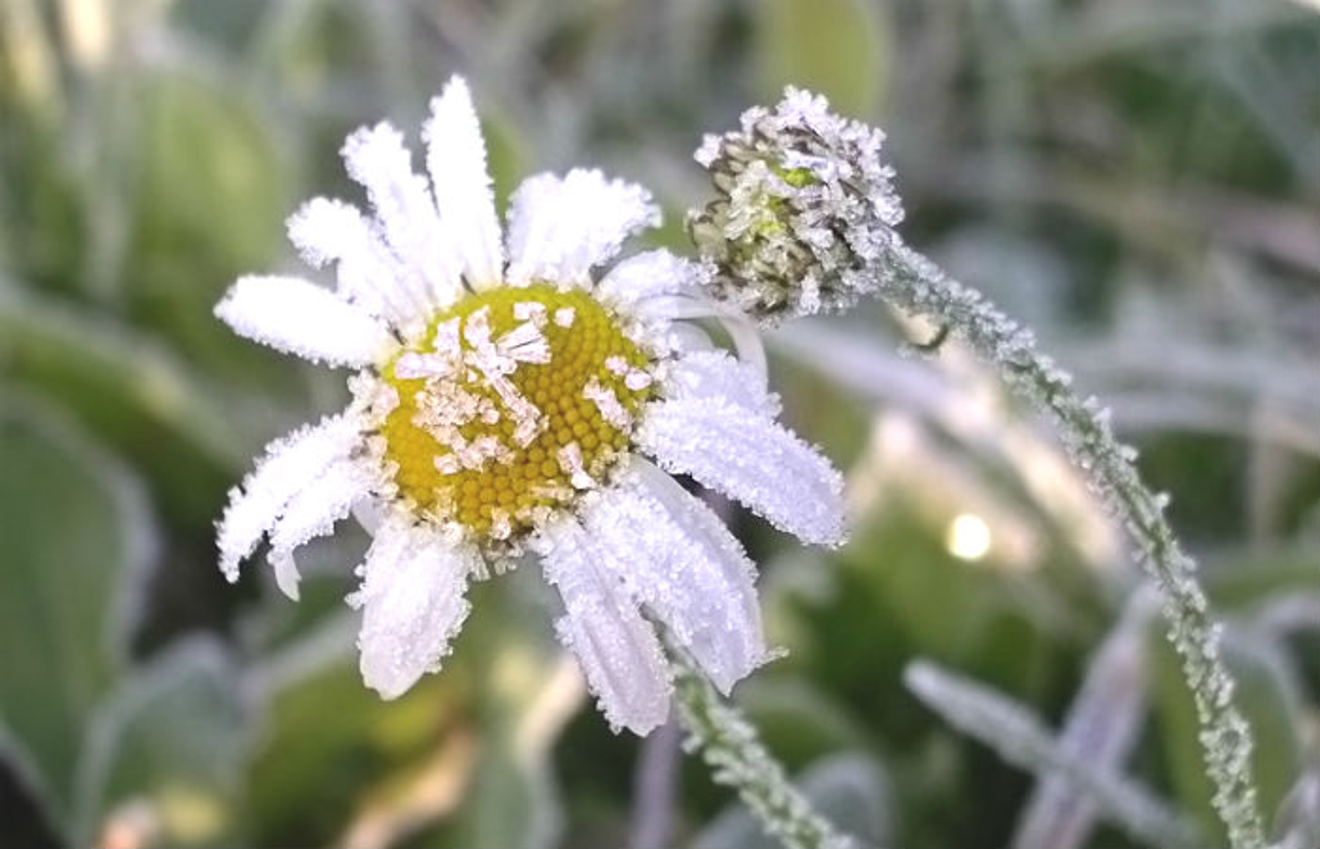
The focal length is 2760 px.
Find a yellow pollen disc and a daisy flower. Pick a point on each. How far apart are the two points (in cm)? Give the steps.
Yellow pollen disc: pixel (513, 408), depth ~ 8.5 cm
Daisy flower: pixel (521, 417), depth ~ 8.5 cm
Difference across the image ~ 0.0 cm
Depth difference = 8.5 - 8.5 = 0.0 cm
Total distance = sqrt(difference across the image**2 + depth difference**2) = sqrt(0.0**2 + 0.0**2) = 0.0 cm
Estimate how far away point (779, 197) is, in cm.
8.0
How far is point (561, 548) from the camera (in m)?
0.086
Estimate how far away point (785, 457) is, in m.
0.083
